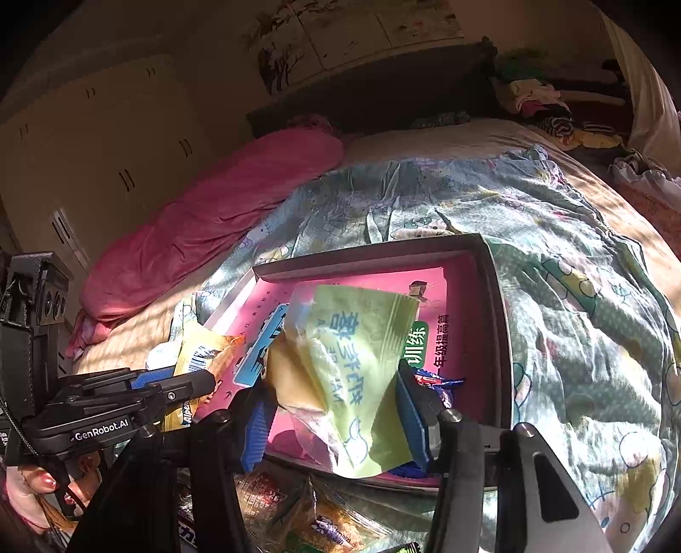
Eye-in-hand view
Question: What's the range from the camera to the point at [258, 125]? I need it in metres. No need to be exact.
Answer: It's 2.02 m away.

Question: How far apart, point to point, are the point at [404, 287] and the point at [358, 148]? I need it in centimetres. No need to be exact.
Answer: It comes to 124 cm.

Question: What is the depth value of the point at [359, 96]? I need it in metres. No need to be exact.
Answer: Roughly 1.55 m.

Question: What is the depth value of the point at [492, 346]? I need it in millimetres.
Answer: Maybe 161 mm.

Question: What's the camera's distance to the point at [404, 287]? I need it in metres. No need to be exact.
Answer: About 0.25 m.

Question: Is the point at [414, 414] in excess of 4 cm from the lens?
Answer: yes

